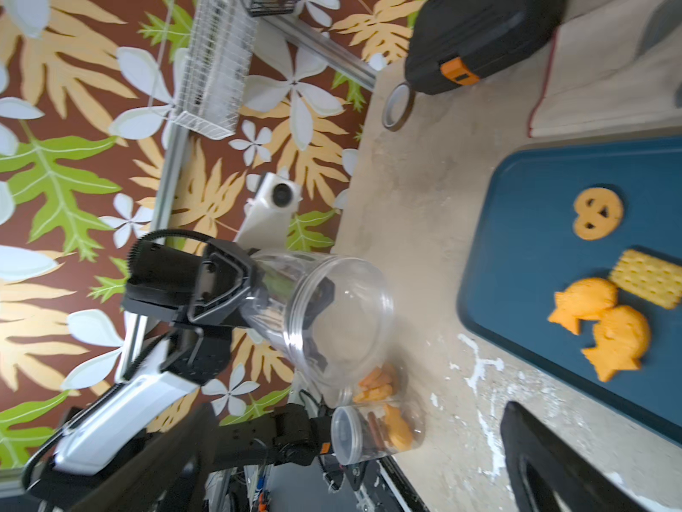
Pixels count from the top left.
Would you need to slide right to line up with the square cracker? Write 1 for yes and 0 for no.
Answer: 1
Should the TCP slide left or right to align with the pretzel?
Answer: Right
